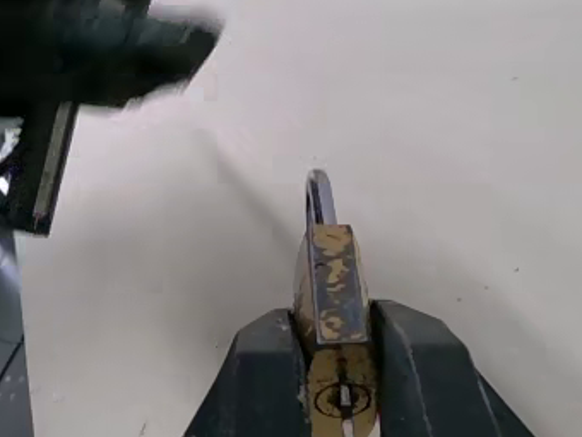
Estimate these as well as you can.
The brass padlock @ (331, 283) appears at a camera distance of 3.8 inches.
The spot at pixel (343, 273) has a depth from the camera of 3.9 inches.
Measured from the camera, the spot at pixel (274, 211) is 11.3 inches away.
From the lens, the spot at pixel (252, 367) is about 3.0 inches away.
The spot at pixel (247, 245) sits 11.0 inches from the camera.
In camera coordinates, the spot at pixel (230, 225) has a depth of 11.6 inches.
The estimated depth of the spot at pixel (367, 388) from the camera is 3.5 inches.
The distance between the lens and the spot at pixel (264, 160) is 12.5 inches.
